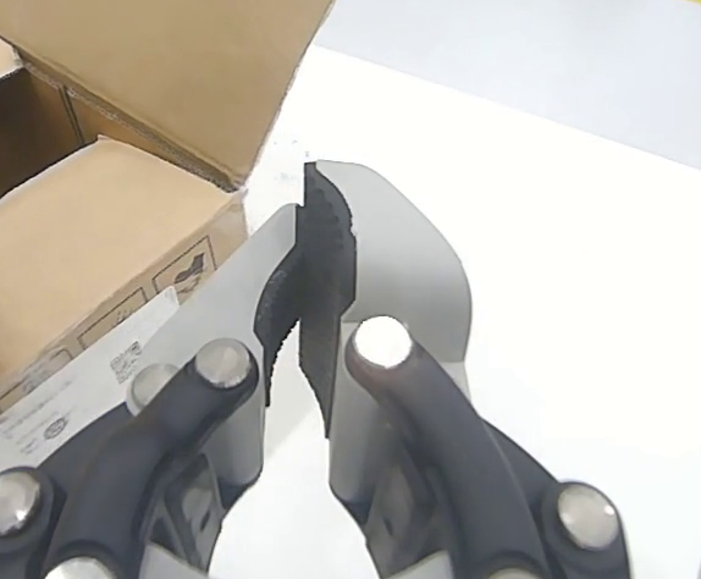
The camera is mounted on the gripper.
How much farther the point at column 404, row 156 is than the white label at column 38, row 428 from the camera: 27 centimetres.
Out of the point at column 480, row 205 and the point at column 34, row 181, closest to the camera is the point at column 34, row 181.
Seen from the camera, the point at column 32, row 422 lies at a depth of 24 centimetres.
From the camera, the point at column 25, row 116 is more distant than the point at column 585, row 577 by 33 centimetres.
